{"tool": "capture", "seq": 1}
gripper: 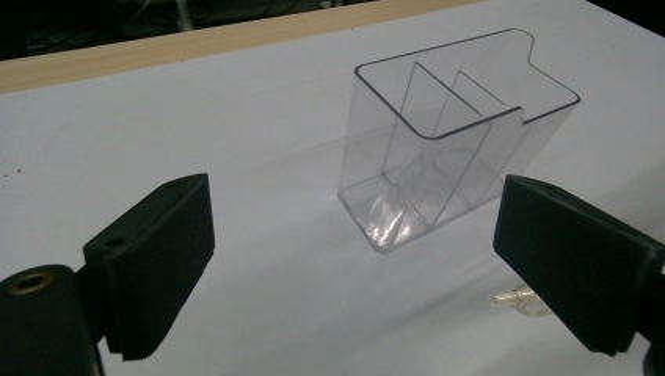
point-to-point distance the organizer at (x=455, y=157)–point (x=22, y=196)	27.9 centimeters
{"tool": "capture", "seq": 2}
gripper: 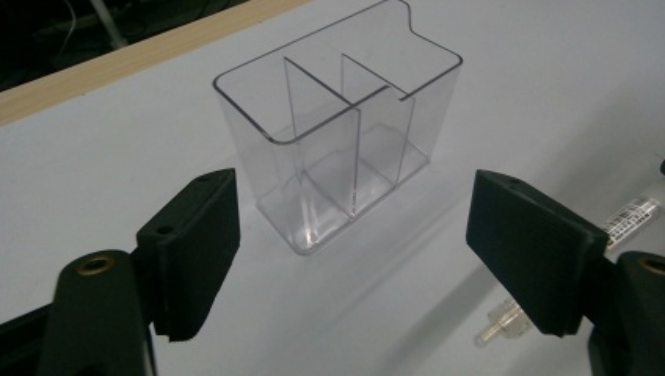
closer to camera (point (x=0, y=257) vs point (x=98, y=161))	point (x=0, y=257)
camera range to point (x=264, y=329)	19.3 centimeters
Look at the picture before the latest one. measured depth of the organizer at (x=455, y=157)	16.6 centimeters
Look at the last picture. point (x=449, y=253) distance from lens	21.8 centimeters
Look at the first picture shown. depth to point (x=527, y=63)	22.0 centimeters
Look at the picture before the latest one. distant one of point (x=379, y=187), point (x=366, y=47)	point (x=366, y=47)
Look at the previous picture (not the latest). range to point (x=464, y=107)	21.6 centimeters
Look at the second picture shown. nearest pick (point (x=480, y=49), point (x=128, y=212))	point (x=128, y=212)
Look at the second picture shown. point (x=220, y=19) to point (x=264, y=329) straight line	40.2 centimeters
